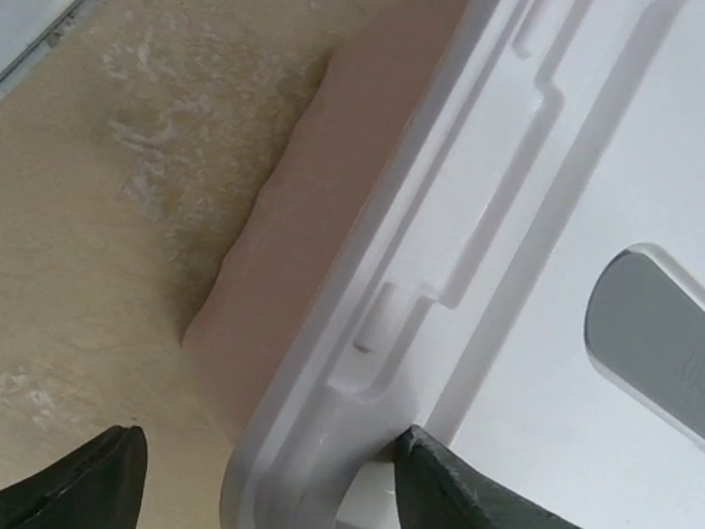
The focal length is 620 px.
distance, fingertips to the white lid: 12 cm.
